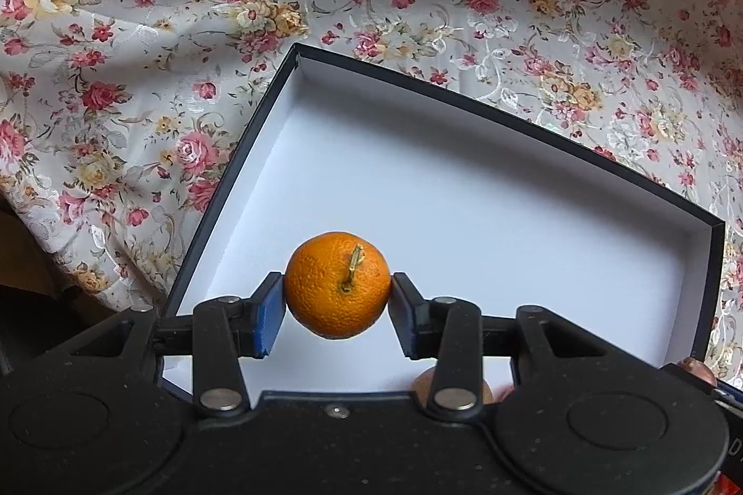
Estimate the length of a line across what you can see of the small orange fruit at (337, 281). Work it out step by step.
Actual span ≈ 3.6 cm
Edges: (312, 331), (359, 238)
Span in the image = √((359 − 312)² + (331 − 238)²) = 104 px
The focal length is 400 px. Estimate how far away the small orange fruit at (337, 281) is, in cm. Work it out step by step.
Distance = focal length × actual span ÷ span in the image = 400 × 3.6 ÷ 104 = 13.8 cm
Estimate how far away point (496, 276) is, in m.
0.220
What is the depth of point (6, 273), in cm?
50.0
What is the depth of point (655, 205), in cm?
20.3
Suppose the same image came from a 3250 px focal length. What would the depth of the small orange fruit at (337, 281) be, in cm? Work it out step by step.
Distance = focal length × actual span ÷ span in the image = 3250 × 3.6 ÷ 104 = 112.5 cm
